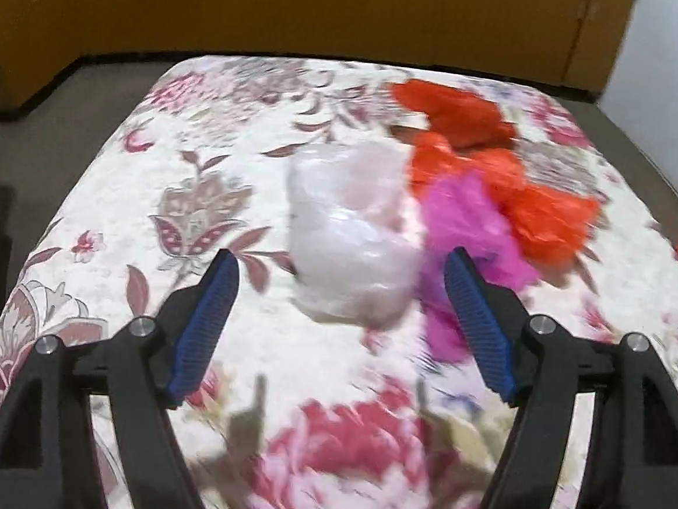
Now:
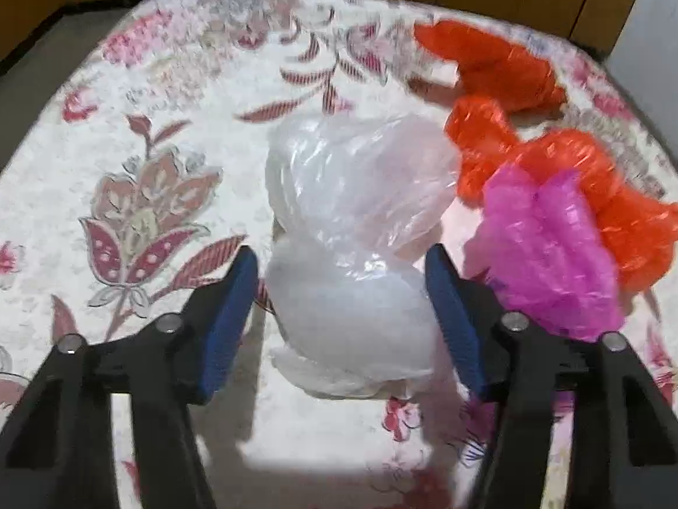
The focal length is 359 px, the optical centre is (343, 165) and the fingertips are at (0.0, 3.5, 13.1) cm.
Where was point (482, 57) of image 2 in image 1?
[442, 105]
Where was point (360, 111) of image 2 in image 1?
[351, 149]
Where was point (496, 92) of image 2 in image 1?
[455, 131]
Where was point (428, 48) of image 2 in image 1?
[401, 101]
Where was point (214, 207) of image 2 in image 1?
[250, 209]
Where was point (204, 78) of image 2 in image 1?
[236, 125]
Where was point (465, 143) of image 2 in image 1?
[424, 168]
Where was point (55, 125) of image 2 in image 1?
[119, 154]
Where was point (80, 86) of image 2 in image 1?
[137, 127]
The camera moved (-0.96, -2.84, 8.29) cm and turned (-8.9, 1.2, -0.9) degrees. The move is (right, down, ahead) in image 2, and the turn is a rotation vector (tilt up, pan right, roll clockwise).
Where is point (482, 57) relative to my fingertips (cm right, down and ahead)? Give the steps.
In image 1: (442, 105)
Lens distortion: too large to triangulate
Depth by eye ≈ 21.4 cm
Right of the camera ≈ 9.1 cm
Down from the camera ≈ -7.1 cm
Offset = (right, down, depth) - fingertips = (9.1, -7.1, 21.4) - (0.0, 3.5, 13.1) = (9.1, -10.6, 8.3) cm
Would closing now pinch that exact spot? no
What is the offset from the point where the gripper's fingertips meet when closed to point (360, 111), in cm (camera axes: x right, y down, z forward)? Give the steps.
In image 1: (351, 149)
Lens distortion: small
Corrected for the turn = (351, 149) rotated by (8.9, -1.2, 0.9) degrees = (344, 92)
Parallax in y = 92 - 111 = -19 px
Pixels from centre = 92 - 165 = -73 px
Depth = (focal length × move down - pixels from centre × move ahead) / parallax = (359 × (-2.84) - (-73) × 8.29) / (-19) = (-1019.56 - (-605.17)) / (-19) = -414.39 / (-19) = 21.8 cm
Right of the camera = (x - centre x) × depth / focal length = (360 - 343) × 21.8 / 359 = 1.0 cm
Down from the camera = (y - centre y) × depth / focal length = (111 - 165) × 21.8 / 359 = -3.3 cm
Offset = (right, down, depth) - fingertips = (1.0, -3.3, 21.8) - (0.0, 3.5, 13.1) = (1.0, -6.8, 8.7) cm
Would closing now pinch that exact spot? no
